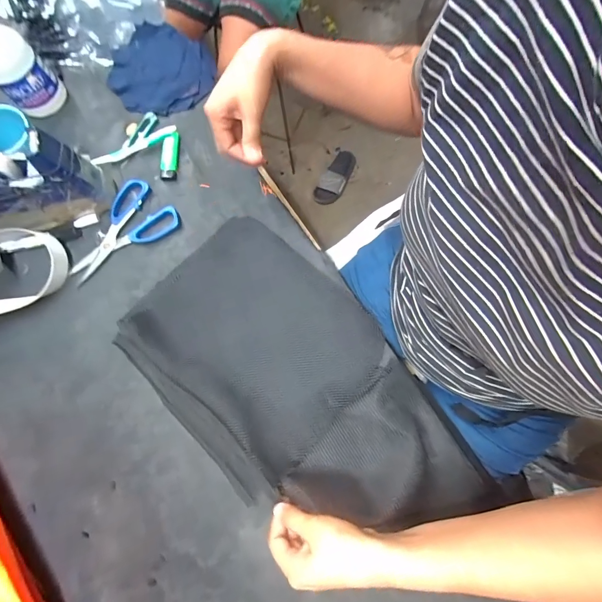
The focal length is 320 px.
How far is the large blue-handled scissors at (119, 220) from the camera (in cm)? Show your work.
Edge pixels: (70, 274), (178, 212)
True size across the view ~ 18.3 cm
Size in the image = sqrt((178 - 70)**2 + (274 - 212)**2) = 125 px
Distance from the camera = focal length * true size / size in the image = 320 * 18.3 / 125 = 46.8 cm
